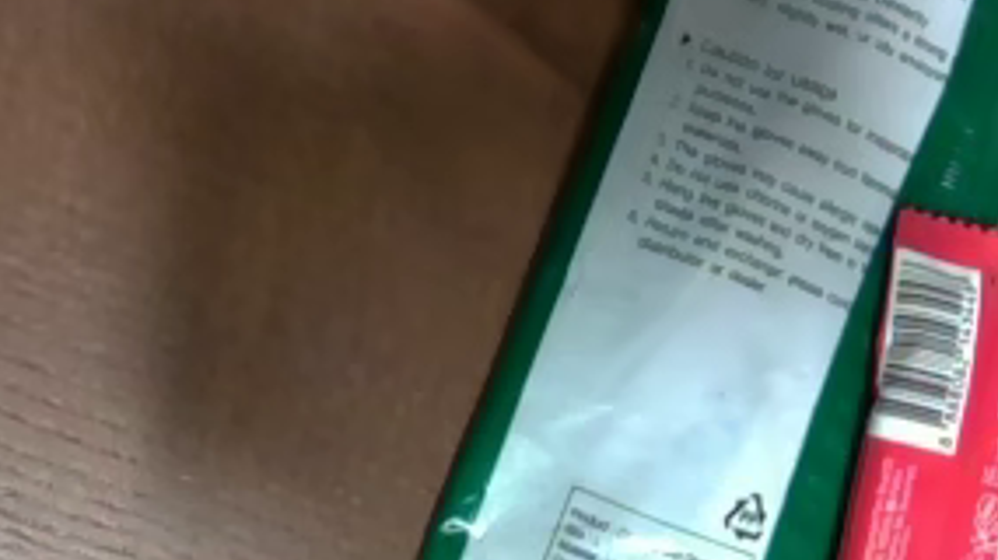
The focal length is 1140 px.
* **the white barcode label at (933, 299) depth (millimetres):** 194
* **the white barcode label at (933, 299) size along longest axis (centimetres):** 3.2
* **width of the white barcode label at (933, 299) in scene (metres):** 0.015
